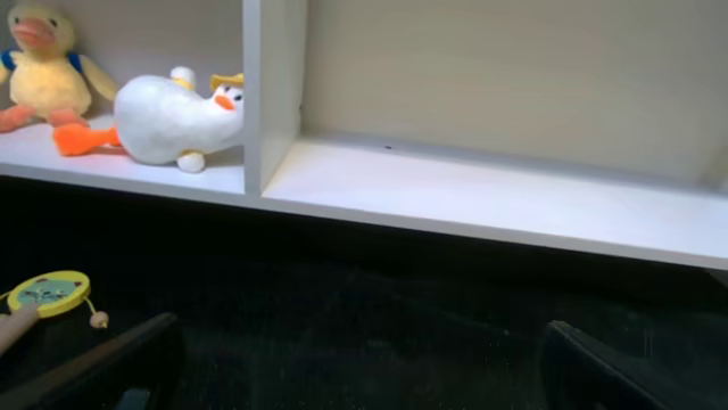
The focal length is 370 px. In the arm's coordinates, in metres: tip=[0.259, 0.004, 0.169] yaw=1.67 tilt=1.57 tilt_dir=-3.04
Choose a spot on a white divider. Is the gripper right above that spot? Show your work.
White divider: pixel (271, 91)
Spot straight below the gripper: below the picture
Error right in the picture: about -0.079 m
Error up in the picture: about 0.242 m
Picture right, in the arm's axes = (cos(yaw), sin(yaw)) = (cos(1.67), sin(1.67)) = (-0.099, 0.995)
Picture up, in the arm's axes = (-sin(yaw), cos(yaw)) = (-0.995, -0.099)
Move = error right * picture right + error up * picture up = -0.079 * (-0.099, 0.995) + 0.242 * (-0.995, -0.099) = (-0.233, -0.103) m
Target = tip + move = (0.259, 0.004) + (-0.233, -0.103) = (0.026, -0.099) m
Distance to move = sqrt((-0.233)^2 + (-0.103)^2) = 0.255 m
Lined up (within 0.02 m)? 0.255 >= 0.02, so no
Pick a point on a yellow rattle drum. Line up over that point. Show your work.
Yellow rattle drum: pixel (46, 293)
Spot straight below the gripper: below the picture
Error right in the picture: about -0.236 m
Error up in the picture: about 0.149 m
Picture right, in the arm's axes = (cos(yaw), sin(yaw)) = (cos(1.67), sin(1.67)) = (-0.099, 0.995)
Picture up, in the arm's axes = (-sin(yaw), cos(yaw)) = (-0.995, -0.099)
Move = error right * picture right + error up * picture up = -0.236 * (-0.099, 0.995) + 0.149 * (-0.995, -0.099) = (-0.125, -0.250) m
Target = tip + move = (0.259, 0.004) + (-0.125, -0.250) = (0.134, -0.246) m
Distance to move = sqrt((-0.125)^2 + (-0.250)^2) = 0.280 m
Already lined up (within 0.02 m)? 0.280 >= 0.02, so no
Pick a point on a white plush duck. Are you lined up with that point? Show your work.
White plush duck: pixel (171, 120)
Spot straight below the gripper: below the picture
Error right in the picture: about -0.160 m
Error up in the picture: about 0.230 m
Picture right, in the arm's axes = (cos(yaw), sin(yaw)) = (cos(1.67), sin(1.67)) = (-0.099, 0.995)
Picture up, in the arm's axes = (-sin(yaw), cos(yaw)) = (-0.995, -0.099)
Move = error right * picture right + error up * picture up = -0.160 * (-0.099, 0.995) + 0.230 * (-0.995, -0.099) = (-0.213, -0.182) m
Target = tip + move = (0.259, 0.004) + (-0.213, -0.182) = (0.046, -0.178) m
Distance to move = sqrt((-0.213)^2 + (-0.182)^2) = 0.280 m
Lined up (within 0.02 m)? 0.280 >= 0.02, so no
